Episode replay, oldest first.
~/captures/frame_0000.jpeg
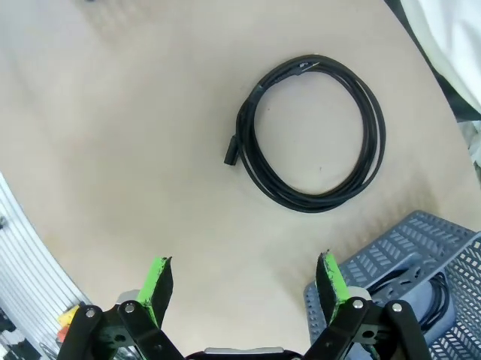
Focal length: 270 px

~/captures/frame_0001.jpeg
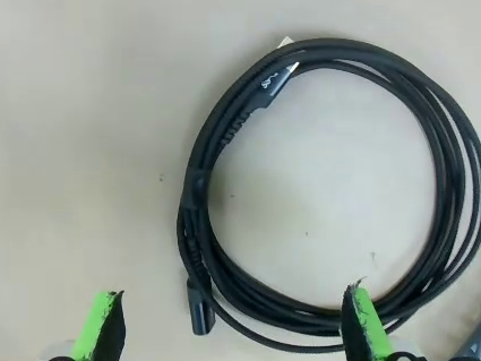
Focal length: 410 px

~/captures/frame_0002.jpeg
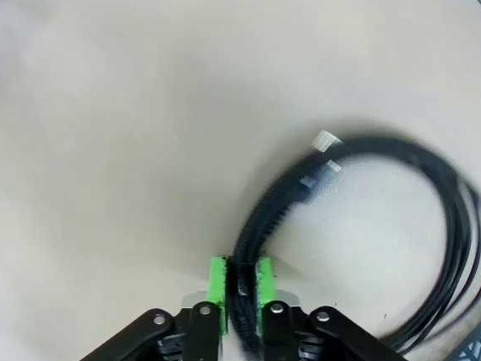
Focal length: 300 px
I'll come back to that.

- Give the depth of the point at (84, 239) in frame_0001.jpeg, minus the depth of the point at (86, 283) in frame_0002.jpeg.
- 4.4 centimeters
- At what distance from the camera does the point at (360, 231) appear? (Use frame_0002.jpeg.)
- 15.9 centimeters
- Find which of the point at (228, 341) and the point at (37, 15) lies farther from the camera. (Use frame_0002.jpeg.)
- the point at (228, 341)
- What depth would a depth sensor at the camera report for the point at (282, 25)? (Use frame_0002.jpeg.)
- 13.0 centimeters
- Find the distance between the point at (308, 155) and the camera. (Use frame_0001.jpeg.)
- 20.8 centimeters
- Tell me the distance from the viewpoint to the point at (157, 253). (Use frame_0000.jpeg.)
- 33.3 centimeters
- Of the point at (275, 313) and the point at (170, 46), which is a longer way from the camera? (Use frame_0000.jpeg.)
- the point at (275, 313)
